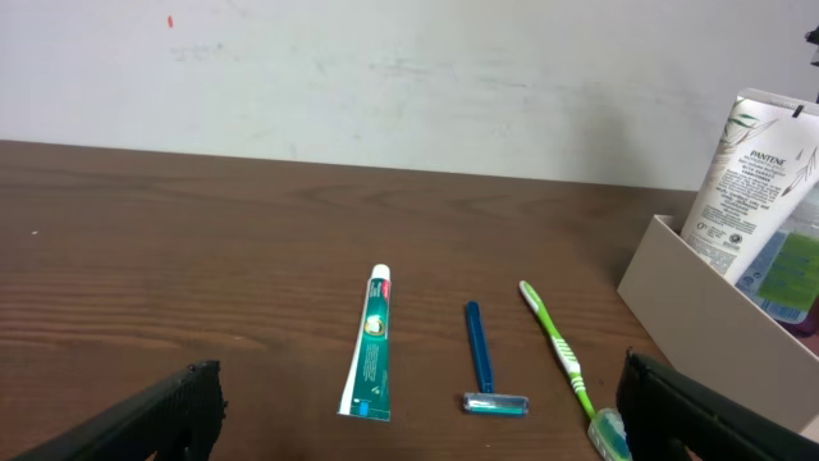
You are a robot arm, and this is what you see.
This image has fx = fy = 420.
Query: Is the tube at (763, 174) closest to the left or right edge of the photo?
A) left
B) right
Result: B
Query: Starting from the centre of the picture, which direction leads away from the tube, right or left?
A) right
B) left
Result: B
